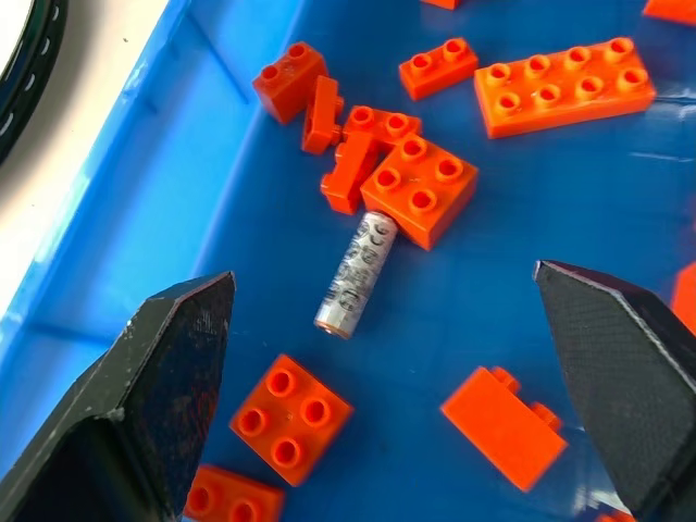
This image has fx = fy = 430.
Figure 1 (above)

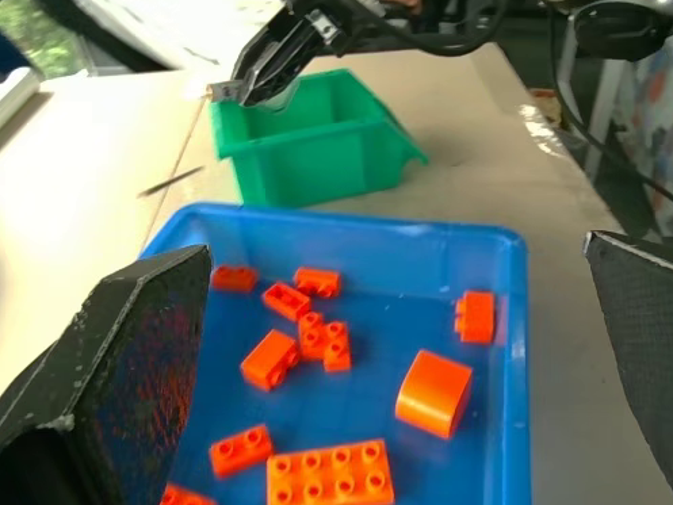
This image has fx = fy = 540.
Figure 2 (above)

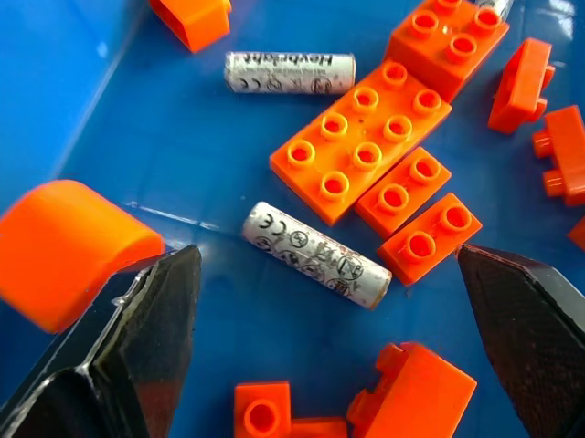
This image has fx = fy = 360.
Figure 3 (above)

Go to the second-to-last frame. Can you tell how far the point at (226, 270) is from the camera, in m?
About 0.369 m.
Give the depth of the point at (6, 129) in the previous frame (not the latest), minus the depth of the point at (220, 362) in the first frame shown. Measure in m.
0.513 m.
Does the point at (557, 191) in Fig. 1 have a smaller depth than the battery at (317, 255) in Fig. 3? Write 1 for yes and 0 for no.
0
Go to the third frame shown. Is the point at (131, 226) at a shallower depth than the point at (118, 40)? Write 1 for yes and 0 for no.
1
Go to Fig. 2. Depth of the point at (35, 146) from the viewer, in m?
About 0.564 m.
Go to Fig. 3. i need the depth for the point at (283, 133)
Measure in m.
About 0.139 m.
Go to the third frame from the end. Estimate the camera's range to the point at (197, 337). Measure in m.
About 0.076 m.
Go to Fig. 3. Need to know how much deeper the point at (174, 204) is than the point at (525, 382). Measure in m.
About 0.057 m.
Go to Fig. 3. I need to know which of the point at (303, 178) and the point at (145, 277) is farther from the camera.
The point at (303, 178).
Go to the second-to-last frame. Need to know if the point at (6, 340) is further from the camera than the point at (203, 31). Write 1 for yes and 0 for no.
0
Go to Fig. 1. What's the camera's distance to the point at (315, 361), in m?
About 0.147 m.
